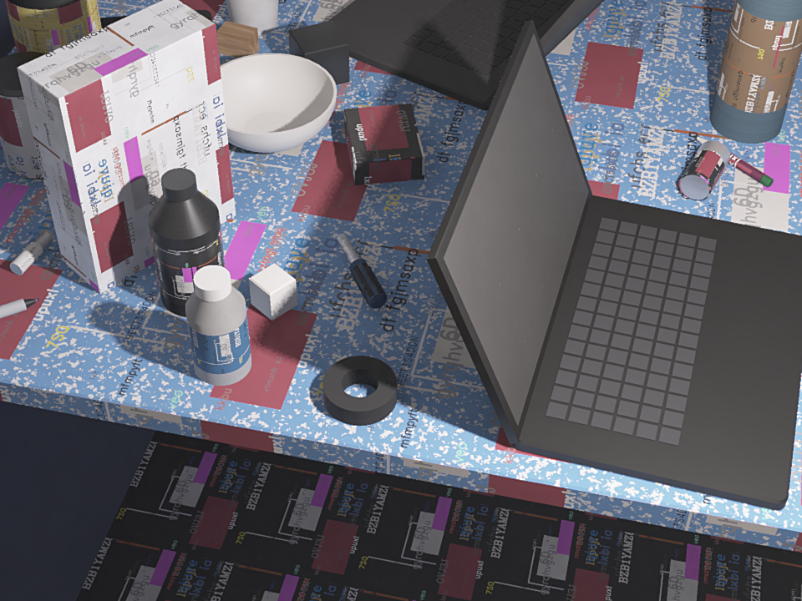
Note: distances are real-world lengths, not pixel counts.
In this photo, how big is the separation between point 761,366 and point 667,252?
0.156m

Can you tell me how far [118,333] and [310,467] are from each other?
1102mm

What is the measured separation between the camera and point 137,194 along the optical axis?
1185 mm

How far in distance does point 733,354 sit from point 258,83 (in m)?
0.590

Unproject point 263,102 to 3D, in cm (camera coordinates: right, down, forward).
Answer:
(-14.8, -21.4, 141.9)

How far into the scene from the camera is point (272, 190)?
1327 millimetres

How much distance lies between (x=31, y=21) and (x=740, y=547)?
4.668 feet

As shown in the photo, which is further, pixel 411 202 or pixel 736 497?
pixel 411 202

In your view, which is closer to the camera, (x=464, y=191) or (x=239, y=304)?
(x=464, y=191)

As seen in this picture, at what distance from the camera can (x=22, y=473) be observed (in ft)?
5.847

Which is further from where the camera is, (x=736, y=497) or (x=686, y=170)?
(x=686, y=170)

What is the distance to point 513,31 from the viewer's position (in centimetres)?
151.1

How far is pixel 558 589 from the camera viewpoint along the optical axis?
2083mm

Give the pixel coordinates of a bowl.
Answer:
(276, 101)

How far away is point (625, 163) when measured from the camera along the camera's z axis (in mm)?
1363

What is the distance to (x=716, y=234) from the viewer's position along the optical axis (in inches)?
49.94

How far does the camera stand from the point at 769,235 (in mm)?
1267

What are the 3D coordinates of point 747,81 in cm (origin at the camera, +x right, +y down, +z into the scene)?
(35.2, -22.3, 133.8)
